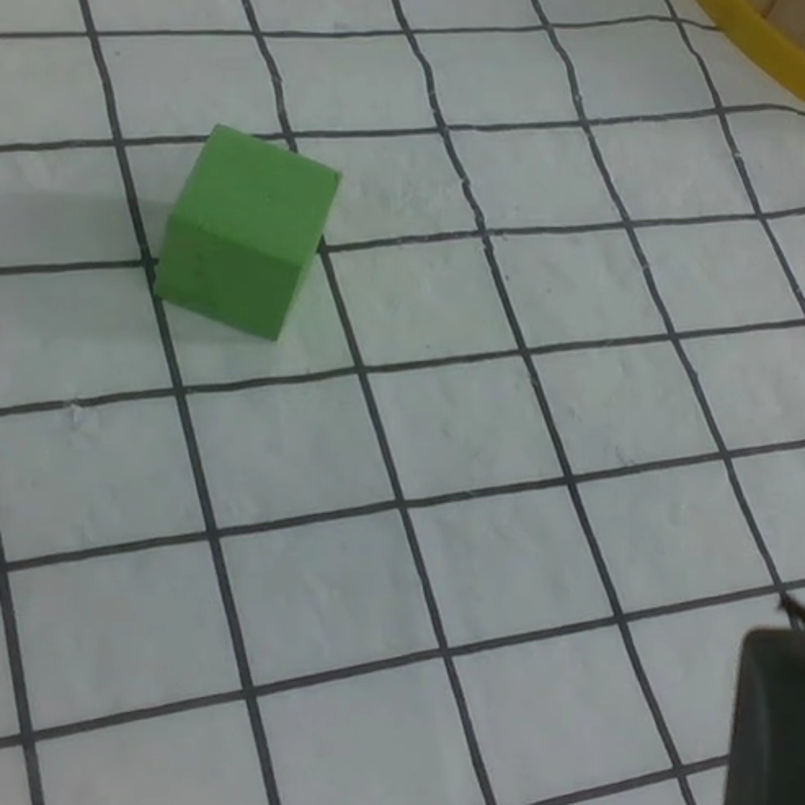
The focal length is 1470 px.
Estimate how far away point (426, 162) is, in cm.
44.8
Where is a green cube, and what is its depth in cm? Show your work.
Position in the image: (260, 190)
Edge pixels: (209, 318), (277, 148)
Apparent size = √((277 - 209)² + (318 - 148)²) = 183 px
Real size ≈ 4.8 cm
Depth = focal length × real size / apparent size = 1470 × 4.8 / 183 = 38.6 cm
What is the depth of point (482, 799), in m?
0.342
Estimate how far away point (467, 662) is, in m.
0.361
